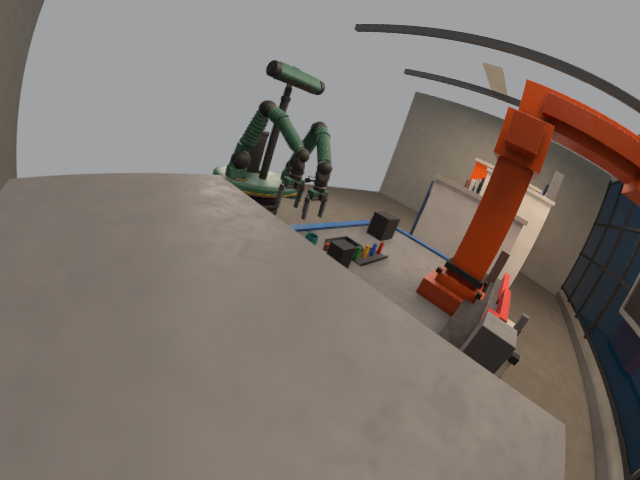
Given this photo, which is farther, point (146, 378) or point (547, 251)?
point (547, 251)

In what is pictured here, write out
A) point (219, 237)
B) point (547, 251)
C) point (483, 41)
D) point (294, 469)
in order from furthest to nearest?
1. point (547, 251)
2. point (483, 41)
3. point (219, 237)
4. point (294, 469)

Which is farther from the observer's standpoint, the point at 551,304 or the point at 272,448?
the point at 551,304

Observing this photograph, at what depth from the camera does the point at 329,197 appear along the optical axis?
6494 mm

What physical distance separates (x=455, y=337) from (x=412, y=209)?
873.6cm

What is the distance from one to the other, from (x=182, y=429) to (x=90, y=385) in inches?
2.37

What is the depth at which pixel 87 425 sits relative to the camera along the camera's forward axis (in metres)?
0.07

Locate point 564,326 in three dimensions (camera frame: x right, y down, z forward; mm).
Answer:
(5427, 1920, 3887)

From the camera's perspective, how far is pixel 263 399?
0.450ft

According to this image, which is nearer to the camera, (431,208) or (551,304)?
(431,208)

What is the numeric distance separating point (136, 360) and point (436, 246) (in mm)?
2908

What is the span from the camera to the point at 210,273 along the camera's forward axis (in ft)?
0.76

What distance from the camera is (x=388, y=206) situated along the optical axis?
796.6cm

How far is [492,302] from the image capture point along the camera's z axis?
50.16 inches

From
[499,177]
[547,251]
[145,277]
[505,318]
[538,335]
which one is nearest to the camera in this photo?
[145,277]

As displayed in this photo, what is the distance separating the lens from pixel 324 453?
0.375ft

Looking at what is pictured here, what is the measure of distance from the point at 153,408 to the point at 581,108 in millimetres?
1604

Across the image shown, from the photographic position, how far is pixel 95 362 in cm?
10.7

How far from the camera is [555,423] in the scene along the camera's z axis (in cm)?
14.7

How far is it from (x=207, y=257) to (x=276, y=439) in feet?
0.61

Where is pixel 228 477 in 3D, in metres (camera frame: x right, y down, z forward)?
(-0.044, 0.115, 0.086)

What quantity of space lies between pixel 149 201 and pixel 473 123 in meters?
9.50

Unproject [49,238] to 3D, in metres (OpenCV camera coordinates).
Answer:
(-0.273, -0.002, 0.168)
